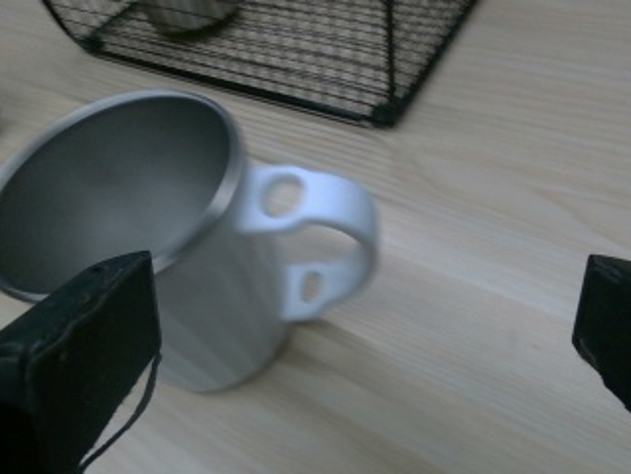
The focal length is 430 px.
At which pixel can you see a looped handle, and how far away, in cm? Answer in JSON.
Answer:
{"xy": [316, 239], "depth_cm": 23.4}

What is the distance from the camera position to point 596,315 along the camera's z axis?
78mm

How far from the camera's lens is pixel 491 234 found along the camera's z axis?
8.57 inches

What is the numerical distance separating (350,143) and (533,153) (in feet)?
0.36

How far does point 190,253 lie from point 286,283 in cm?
7.7

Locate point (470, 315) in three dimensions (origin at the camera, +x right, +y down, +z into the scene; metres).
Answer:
(0.071, 0.036, 0.195)

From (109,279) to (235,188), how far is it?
56 mm

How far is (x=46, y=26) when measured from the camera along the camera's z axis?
451mm

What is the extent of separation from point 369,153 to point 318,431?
0.16 metres

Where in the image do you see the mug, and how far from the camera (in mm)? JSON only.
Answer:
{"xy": [140, 228], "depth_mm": 174}

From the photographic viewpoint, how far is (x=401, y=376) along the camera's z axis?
0.18 m

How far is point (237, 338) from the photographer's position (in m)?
0.17

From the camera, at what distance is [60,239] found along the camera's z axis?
0.518 ft

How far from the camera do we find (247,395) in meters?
0.19

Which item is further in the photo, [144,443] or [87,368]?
[144,443]

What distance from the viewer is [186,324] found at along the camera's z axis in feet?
0.46

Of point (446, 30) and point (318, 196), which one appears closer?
point (318, 196)

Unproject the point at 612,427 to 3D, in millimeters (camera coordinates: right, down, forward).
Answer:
(114, 73, 160)

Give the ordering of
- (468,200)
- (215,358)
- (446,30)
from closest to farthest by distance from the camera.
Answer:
(215,358) < (468,200) < (446,30)
